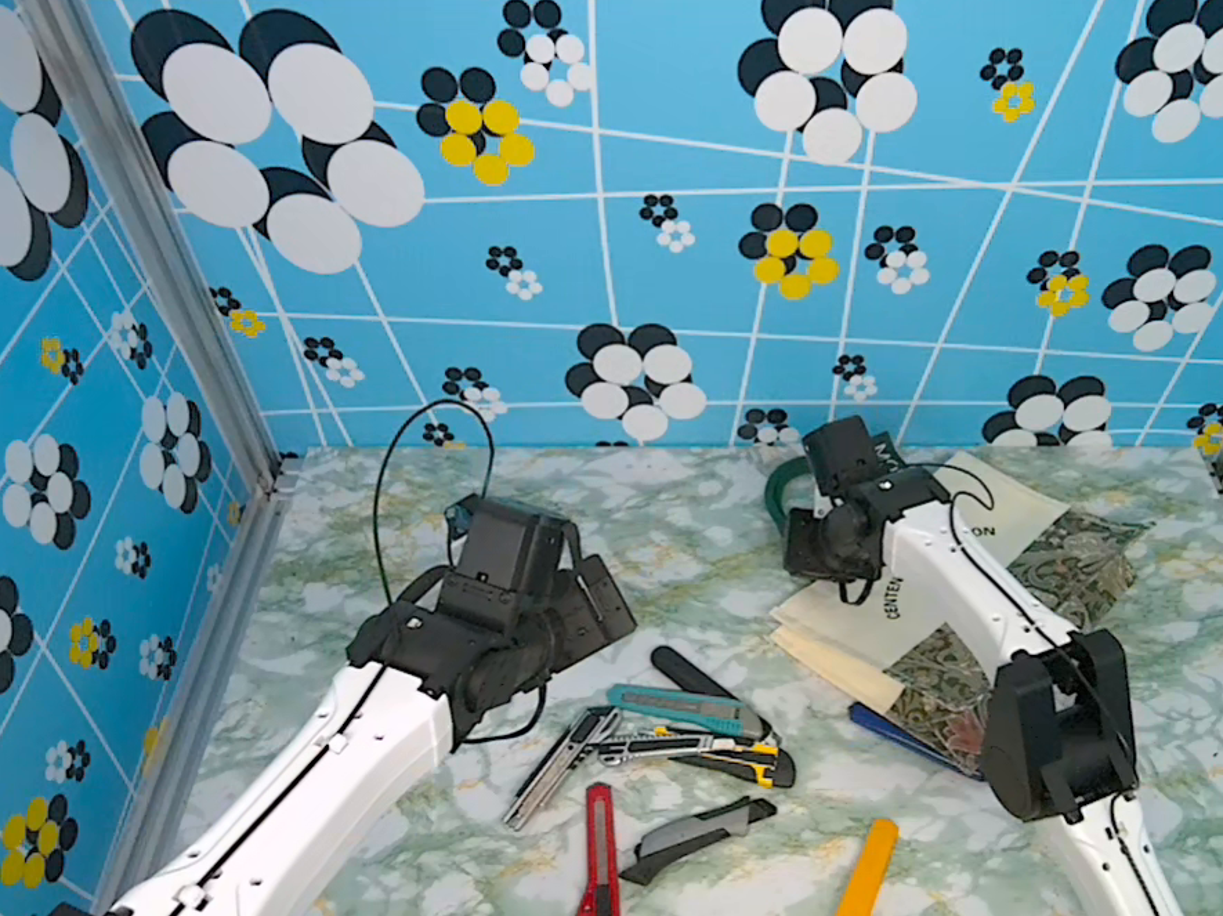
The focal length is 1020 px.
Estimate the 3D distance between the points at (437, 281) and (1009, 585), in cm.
67.5
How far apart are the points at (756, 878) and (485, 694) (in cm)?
42.6
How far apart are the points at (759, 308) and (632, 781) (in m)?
0.52
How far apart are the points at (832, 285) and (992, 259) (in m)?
0.17
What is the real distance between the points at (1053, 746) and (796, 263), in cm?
58.4
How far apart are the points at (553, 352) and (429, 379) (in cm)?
15.3
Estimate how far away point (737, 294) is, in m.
1.09
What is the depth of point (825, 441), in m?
0.95
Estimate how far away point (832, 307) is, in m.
1.11
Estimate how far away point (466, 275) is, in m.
1.07
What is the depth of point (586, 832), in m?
0.93
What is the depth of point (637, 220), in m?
1.02
